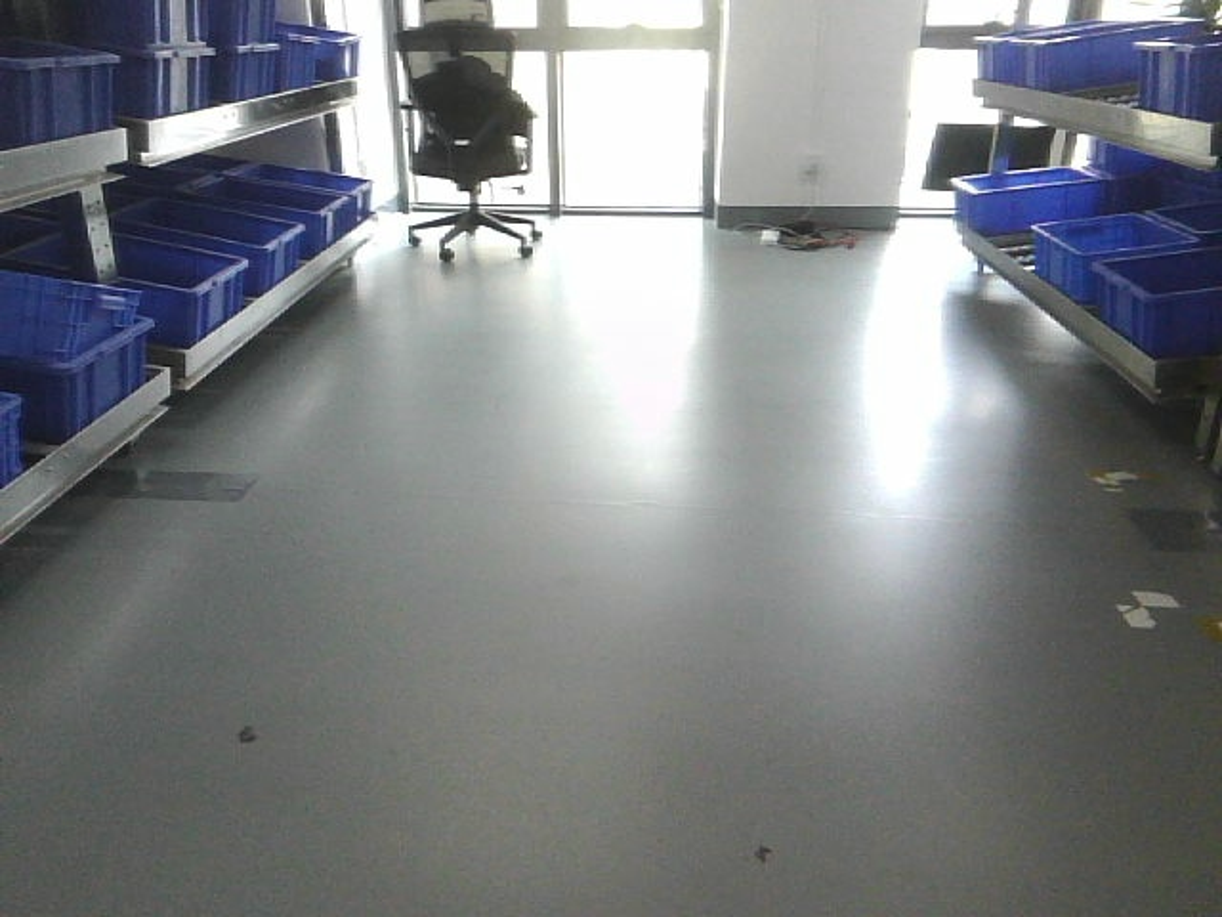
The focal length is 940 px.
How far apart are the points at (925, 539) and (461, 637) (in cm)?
93.9
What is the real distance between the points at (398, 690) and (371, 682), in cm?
4.9
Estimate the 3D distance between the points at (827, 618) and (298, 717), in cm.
90.1
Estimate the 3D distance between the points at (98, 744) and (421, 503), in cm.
81.7
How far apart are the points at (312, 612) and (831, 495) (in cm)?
110.3
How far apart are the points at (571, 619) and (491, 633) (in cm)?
14.6
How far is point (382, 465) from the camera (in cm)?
231.4
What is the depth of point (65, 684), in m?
1.53
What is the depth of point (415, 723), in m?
1.43
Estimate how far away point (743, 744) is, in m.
1.39
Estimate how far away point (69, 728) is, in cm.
143.6
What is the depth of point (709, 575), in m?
1.81
